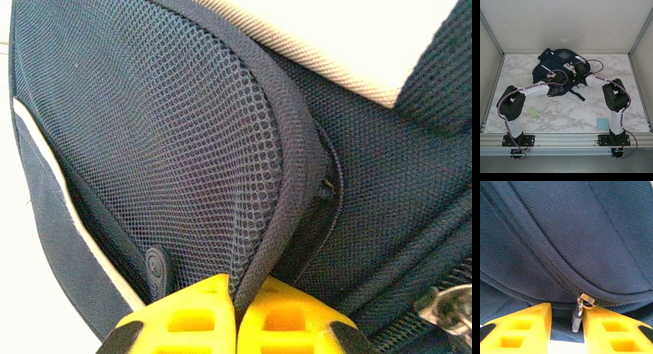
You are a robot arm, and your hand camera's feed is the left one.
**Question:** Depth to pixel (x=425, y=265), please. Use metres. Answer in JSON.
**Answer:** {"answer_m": 0.079}

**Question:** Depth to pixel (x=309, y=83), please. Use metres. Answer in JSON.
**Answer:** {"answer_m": 0.090}

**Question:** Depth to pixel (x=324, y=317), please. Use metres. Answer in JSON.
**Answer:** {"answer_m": 0.065}

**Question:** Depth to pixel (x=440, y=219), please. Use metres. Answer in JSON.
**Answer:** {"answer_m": 0.076}

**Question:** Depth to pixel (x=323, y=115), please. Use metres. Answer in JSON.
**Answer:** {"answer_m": 0.088}

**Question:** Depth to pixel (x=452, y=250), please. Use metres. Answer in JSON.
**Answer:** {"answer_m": 0.076}

